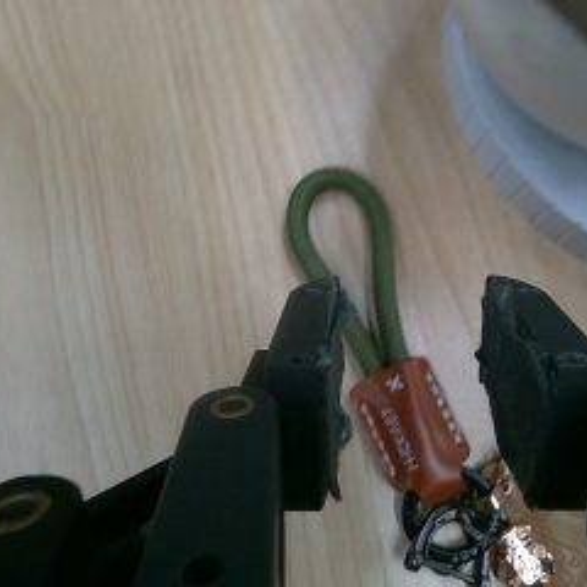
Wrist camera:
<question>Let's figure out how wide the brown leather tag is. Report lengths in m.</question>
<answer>0.022 m</answer>
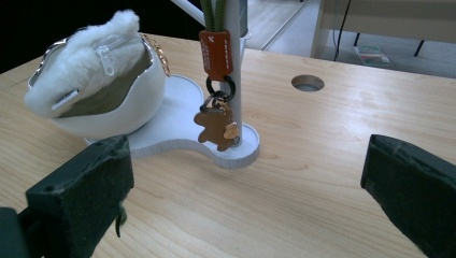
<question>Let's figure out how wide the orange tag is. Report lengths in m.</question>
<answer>0.022 m</answer>
